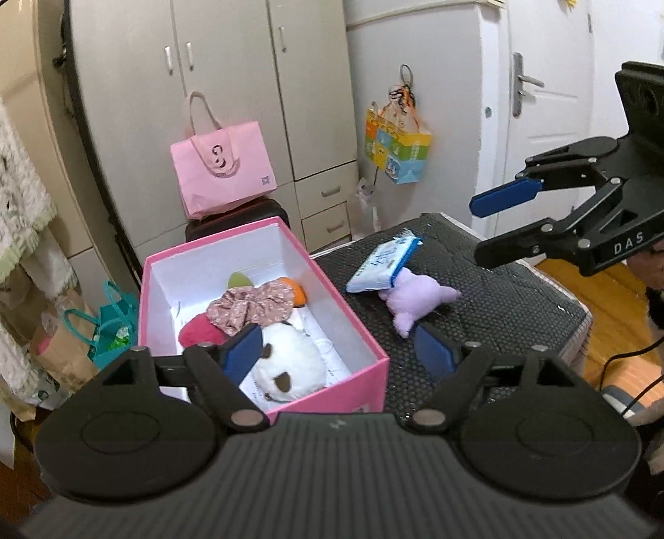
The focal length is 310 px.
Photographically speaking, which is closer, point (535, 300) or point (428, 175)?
point (535, 300)

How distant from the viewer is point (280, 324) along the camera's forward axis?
12.52 inches

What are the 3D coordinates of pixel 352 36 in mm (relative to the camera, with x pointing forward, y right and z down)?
(1103, 73, -960)

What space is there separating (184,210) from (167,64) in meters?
0.530

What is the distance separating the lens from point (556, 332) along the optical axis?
1.115 feet

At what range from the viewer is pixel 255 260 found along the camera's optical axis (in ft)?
1.489

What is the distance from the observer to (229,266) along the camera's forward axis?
0.440 meters

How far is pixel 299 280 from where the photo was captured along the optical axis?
0.428m

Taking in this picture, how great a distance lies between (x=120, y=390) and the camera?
57mm

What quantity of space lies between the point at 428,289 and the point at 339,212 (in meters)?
1.122

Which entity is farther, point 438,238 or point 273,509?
point 438,238

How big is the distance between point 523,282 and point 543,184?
301 millimetres

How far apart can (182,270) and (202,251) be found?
4.1cm

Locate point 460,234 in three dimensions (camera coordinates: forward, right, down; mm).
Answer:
(571, 244, -44)

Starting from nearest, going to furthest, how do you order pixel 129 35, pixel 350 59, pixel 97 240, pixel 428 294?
pixel 428 294 → pixel 129 35 → pixel 97 240 → pixel 350 59

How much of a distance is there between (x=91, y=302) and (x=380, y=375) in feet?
4.346

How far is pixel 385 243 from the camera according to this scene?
510 mm

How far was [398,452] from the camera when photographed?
1.91 inches

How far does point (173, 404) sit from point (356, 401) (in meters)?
0.207

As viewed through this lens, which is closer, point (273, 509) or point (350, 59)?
point (273, 509)

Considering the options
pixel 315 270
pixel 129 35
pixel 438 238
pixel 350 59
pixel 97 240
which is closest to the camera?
pixel 315 270

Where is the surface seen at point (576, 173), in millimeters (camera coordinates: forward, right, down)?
(165, 171, -59)

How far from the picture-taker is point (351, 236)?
1.589 meters
